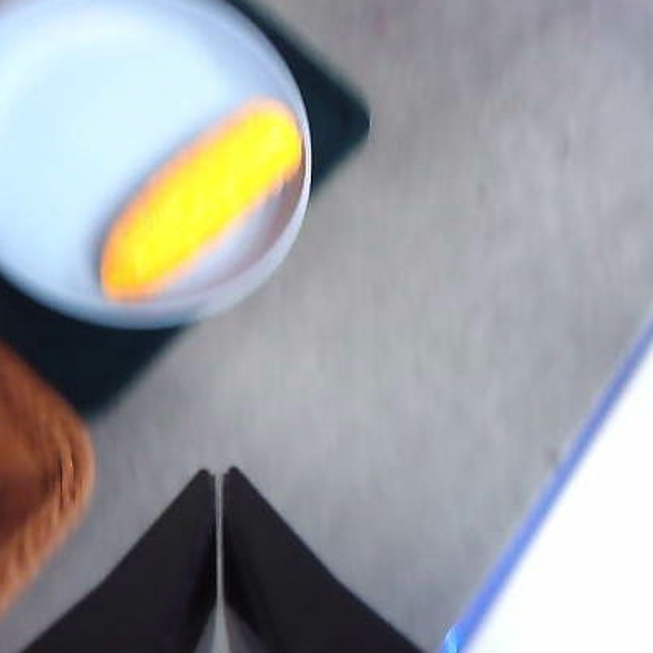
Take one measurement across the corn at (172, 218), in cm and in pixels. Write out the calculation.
Real size ≈ 14.7 cm
Edges: (101, 282), (292, 114)
Size in pixels = √((292 - 101)² + (282 - 114)²) = 254 px
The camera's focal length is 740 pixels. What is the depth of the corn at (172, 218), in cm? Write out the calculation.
Depth = focal length × real size / size in pixels = 740 × 14.7 / 254 = 42.8 cm
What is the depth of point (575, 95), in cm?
51.3
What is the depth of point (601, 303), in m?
0.465
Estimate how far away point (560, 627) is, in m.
0.396
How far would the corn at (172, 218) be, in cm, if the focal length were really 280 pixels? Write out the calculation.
Depth = focal length × real size / size in pixels = 280 × 14.7 / 254 = 16.2 cm
